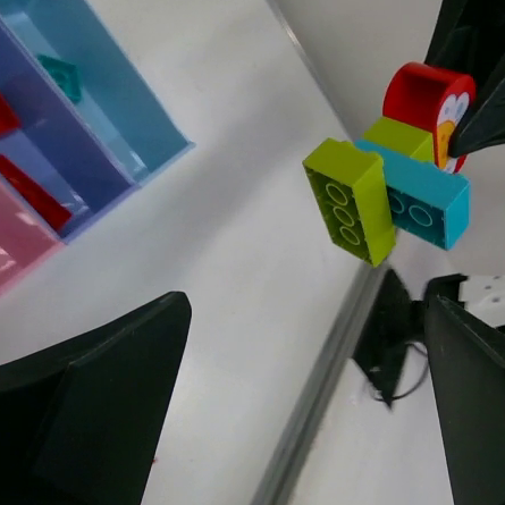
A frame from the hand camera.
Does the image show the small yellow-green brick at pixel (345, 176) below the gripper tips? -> nope
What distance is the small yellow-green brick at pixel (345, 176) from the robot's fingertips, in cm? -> about 6.9 cm
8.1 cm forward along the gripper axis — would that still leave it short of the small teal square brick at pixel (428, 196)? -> nope
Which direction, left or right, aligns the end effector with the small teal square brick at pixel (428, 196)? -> right
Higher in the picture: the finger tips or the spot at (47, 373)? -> the finger tips
